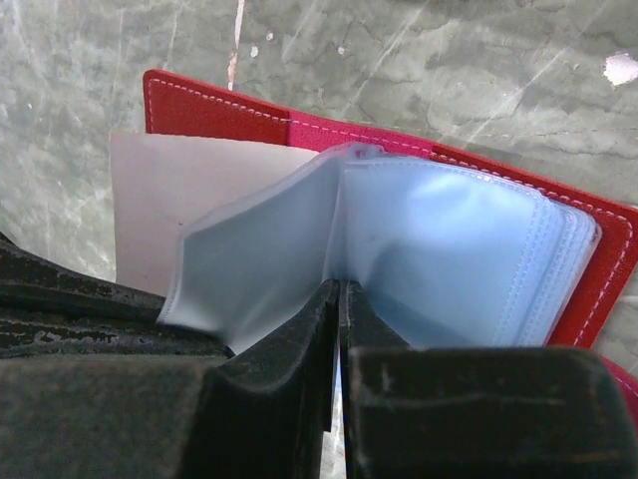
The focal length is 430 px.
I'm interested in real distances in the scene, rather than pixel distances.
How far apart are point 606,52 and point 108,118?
0.681 ft

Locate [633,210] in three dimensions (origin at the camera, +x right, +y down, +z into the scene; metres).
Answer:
(0.076, -0.007, 0.097)

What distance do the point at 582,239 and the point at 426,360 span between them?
8.9 cm

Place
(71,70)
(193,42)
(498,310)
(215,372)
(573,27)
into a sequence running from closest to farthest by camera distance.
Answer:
(215,372) < (573,27) < (498,310) < (193,42) < (71,70)

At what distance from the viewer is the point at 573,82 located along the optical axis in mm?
98

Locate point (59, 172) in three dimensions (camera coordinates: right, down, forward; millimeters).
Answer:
(-148, -39, 260)

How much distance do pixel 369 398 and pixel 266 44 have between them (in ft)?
0.464

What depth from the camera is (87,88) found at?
8.61 inches

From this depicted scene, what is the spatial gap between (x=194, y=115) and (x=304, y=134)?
0.053m

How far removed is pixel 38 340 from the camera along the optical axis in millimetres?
92

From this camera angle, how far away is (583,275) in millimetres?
105

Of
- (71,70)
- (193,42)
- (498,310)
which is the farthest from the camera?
(71,70)

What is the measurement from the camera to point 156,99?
18.5 centimetres

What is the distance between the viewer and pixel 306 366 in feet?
0.254

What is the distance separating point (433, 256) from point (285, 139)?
0.066 m

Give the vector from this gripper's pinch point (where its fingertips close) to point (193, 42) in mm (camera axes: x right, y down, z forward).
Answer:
(-55, -92, 18)

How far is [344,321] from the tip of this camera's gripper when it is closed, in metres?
0.045

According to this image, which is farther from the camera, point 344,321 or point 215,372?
point 344,321

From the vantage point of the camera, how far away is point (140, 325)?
108 millimetres

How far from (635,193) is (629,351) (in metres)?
0.043

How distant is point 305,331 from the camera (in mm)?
97

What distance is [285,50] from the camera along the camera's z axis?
0.473 ft

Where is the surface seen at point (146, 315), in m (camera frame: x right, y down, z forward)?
(-0.042, 0.019, 0.109)

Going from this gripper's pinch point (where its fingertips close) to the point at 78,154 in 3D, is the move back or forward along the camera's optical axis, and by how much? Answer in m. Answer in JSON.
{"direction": "forward", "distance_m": 0.093}

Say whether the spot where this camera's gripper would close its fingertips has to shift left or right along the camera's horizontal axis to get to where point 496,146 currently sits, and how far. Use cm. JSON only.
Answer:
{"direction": "right", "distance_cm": 4.0}

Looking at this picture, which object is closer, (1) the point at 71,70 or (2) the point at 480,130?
(2) the point at 480,130

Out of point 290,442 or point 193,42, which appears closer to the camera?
point 290,442
